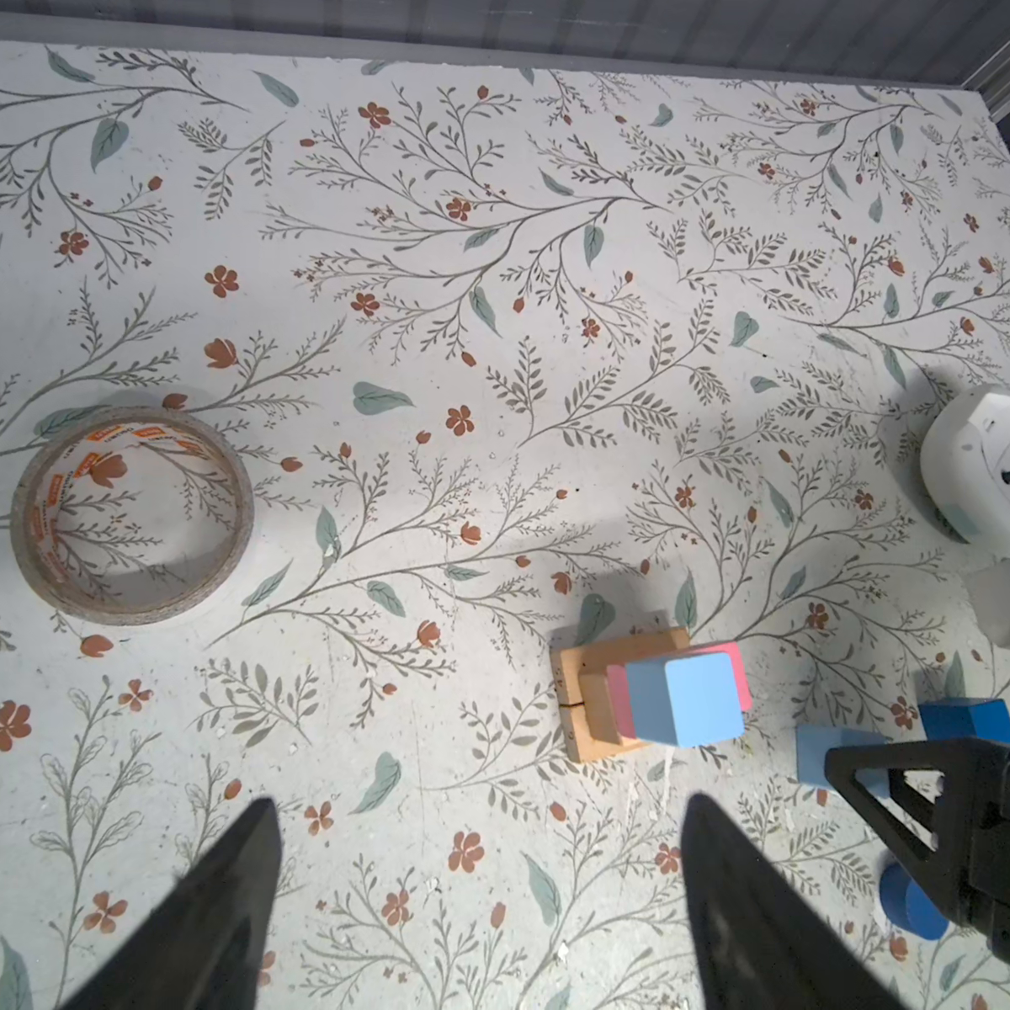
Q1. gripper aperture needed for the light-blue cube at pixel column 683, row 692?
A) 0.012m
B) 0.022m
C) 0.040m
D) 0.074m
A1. C)

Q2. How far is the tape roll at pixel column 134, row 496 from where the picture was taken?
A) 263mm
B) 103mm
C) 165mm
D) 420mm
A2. A)

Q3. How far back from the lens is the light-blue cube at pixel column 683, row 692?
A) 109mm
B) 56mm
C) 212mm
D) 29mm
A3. C)

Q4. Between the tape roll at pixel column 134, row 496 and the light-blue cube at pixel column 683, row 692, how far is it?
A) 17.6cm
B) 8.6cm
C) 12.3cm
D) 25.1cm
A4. D)

